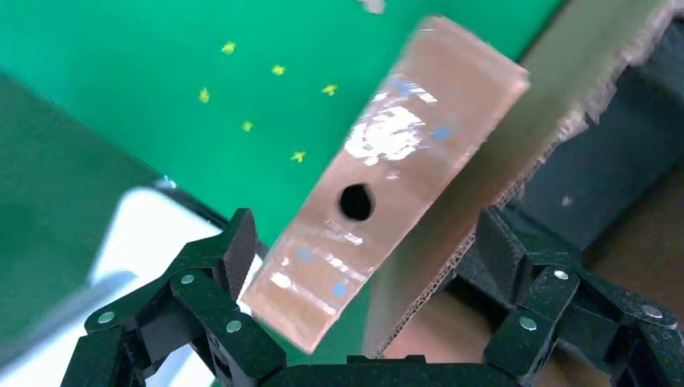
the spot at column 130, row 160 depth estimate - 432 mm.
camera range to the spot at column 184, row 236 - 454 mm.
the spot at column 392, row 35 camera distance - 337 mm.
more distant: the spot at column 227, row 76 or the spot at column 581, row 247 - The spot at column 581, row 247.
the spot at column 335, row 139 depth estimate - 385 mm.
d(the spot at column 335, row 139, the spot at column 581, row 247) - 331 mm.
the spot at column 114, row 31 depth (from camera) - 376 mm.
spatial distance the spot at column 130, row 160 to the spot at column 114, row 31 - 146 mm.
